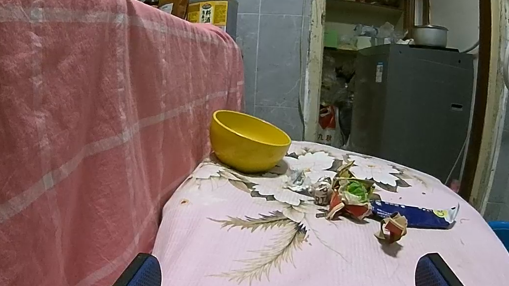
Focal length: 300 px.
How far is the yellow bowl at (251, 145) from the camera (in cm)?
47.1
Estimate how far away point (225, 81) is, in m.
0.616
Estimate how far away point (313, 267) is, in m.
0.275
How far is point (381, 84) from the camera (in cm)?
132.2
